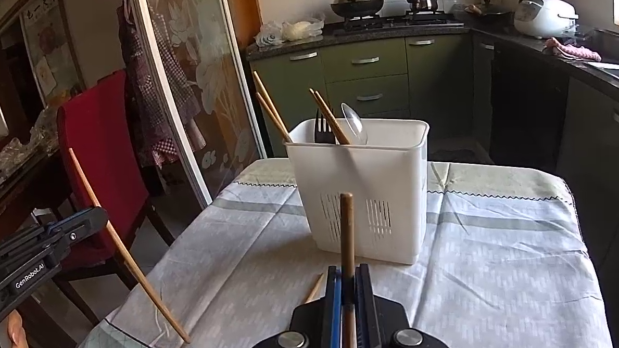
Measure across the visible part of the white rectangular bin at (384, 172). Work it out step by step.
True size ~ 13.7 cm
Edges: (298, 188), (426, 192)
Size in the image = sqrt((426 - 298)**2 + (192 - 188)**2) = 128 px
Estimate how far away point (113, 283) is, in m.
1.388
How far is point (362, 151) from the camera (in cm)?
28.6
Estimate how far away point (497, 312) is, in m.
0.289
